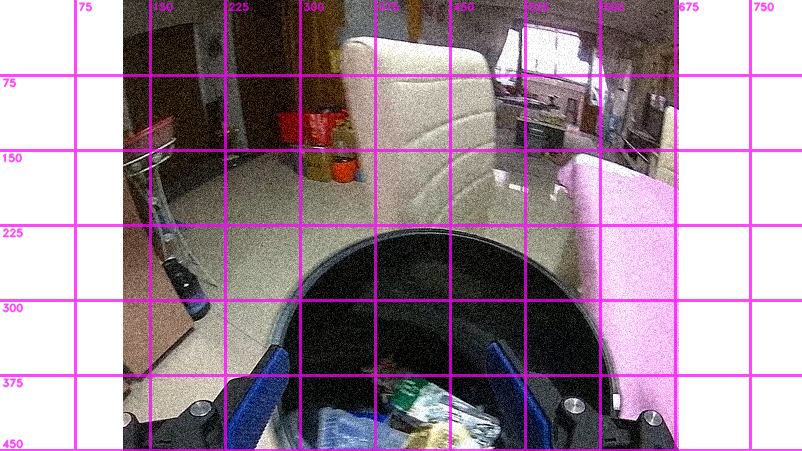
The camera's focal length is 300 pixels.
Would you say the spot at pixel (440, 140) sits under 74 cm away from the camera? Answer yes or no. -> Yes.
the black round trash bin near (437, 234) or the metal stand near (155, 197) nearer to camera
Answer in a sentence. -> Of the black round trash bin near (437, 234) and the metal stand near (155, 197), the camera is closer to the black round trash bin.
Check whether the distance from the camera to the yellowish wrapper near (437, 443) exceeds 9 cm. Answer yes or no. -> Yes.
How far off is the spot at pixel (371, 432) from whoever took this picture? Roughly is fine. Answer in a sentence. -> The spot at pixel (371, 432) appears at a camera distance of 21 cm.
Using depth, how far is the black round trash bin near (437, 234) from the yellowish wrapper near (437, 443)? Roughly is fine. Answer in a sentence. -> A string stretched from the black round trash bin near (437, 234) to the yellowish wrapper near (437, 443) would measure 18 cm.
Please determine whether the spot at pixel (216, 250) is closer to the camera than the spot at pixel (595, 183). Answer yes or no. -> No.
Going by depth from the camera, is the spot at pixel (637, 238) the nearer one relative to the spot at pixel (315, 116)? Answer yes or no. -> Yes.
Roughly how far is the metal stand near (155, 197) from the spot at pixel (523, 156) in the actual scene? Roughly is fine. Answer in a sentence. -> The segment joining the metal stand near (155, 197) and the spot at pixel (523, 156) has a length of 328 cm.
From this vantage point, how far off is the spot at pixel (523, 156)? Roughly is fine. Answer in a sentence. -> The scene depth at the spot at pixel (523, 156) is 313 cm.
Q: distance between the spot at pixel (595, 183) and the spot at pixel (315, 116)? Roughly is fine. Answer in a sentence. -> distance from the spot at pixel (595, 183) to the spot at pixel (315, 116) is roughly 224 cm
